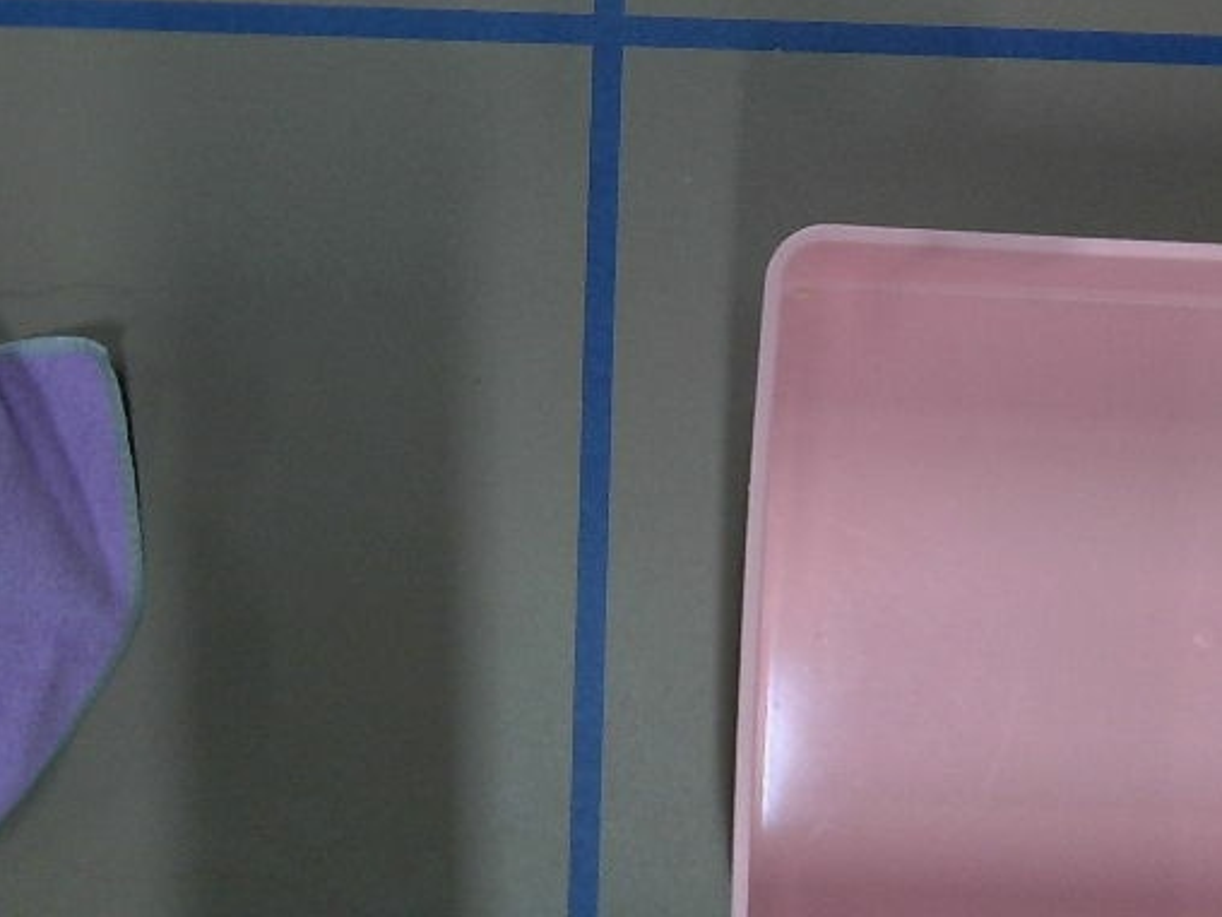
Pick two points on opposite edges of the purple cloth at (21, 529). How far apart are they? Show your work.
Real size ≈ 14.7 cm
Edge pixels: (21, 342), (21, 797)
Size in the image = 797 - 342 = 455 px
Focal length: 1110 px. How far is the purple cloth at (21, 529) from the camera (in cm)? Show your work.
Distance = focal length · real size / size in the image = 1110 · 14.7 / 455 = 35.9 cm
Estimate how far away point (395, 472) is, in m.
0.368
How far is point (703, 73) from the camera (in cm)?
36.8
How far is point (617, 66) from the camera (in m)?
0.367
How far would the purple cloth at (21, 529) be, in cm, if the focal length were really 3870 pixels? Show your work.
Distance = focal length · real size / size in the image = 3870 · 14.7 / 455 = 125.0 cm
